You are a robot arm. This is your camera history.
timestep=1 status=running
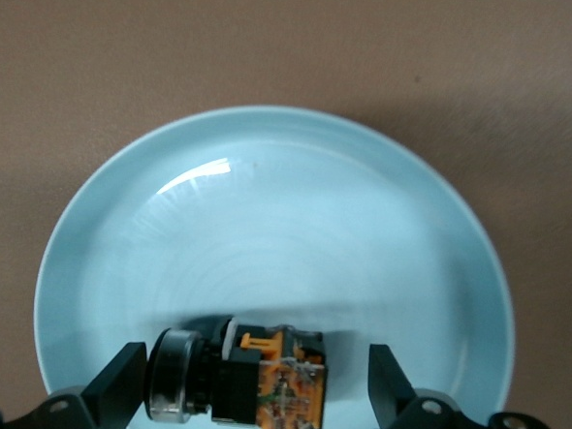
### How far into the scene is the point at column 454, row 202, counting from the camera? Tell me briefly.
Somewhere near 136 millimeters.

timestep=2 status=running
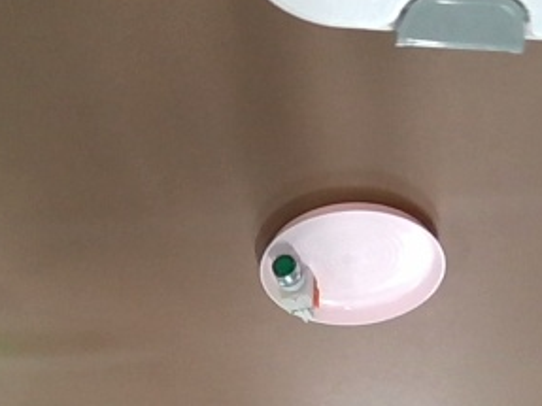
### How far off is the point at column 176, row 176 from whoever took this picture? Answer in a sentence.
The camera is 663 millimeters from the point at column 176, row 176.

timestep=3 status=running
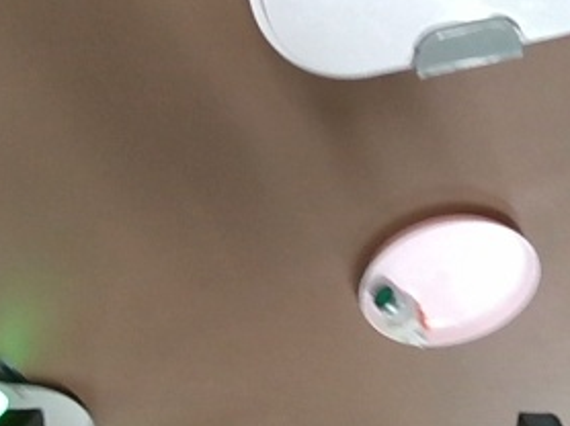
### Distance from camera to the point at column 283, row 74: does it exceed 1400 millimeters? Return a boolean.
False

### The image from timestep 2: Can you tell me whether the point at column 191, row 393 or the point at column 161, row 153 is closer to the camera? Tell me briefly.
The point at column 161, row 153.

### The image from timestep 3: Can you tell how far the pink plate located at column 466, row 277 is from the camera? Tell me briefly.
Roughly 815 millimeters from the viewpoint.

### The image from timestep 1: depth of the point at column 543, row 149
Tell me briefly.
Maybe 146 millimeters.

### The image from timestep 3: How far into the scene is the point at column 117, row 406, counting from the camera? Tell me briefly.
Estimated at 917 millimeters.

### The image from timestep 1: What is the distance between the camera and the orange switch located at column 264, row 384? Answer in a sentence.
That's 136 millimeters.

